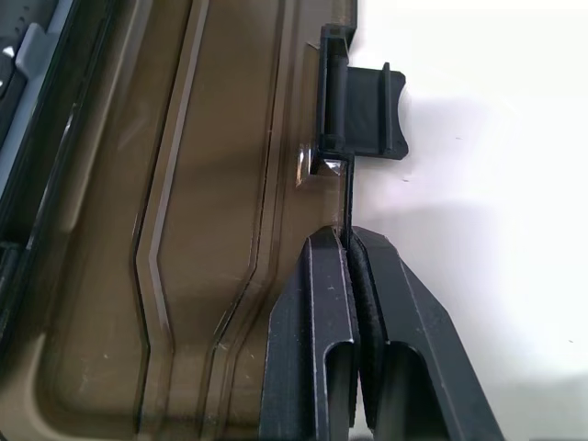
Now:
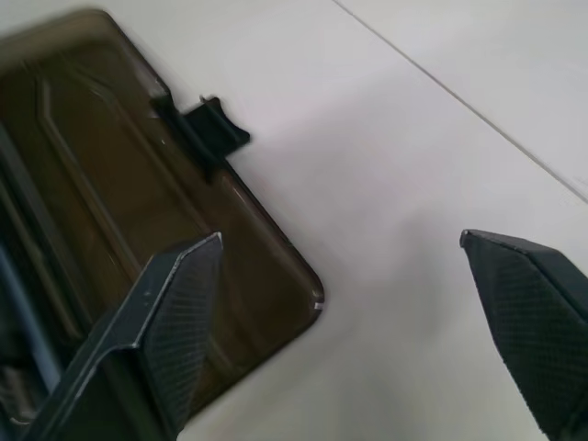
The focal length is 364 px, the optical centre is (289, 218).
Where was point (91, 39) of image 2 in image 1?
out of view
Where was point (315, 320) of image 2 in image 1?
hidden
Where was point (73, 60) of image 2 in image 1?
out of view
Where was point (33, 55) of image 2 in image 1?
out of view
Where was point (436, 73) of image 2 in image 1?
out of view
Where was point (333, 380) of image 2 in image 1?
hidden
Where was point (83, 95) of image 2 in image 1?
out of view
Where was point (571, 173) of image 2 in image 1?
out of view
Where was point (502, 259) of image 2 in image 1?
on the gripper
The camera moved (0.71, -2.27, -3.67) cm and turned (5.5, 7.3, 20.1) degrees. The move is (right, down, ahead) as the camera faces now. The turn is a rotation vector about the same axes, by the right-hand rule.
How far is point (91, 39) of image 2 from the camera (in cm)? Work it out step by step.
In image 1: out of view, so can't triangulate
Estimated depth ≈ 20.0 cm
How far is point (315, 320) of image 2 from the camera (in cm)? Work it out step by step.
In image 1: hidden, so can't triangulate
Estimated depth ≈ 13.6 cm
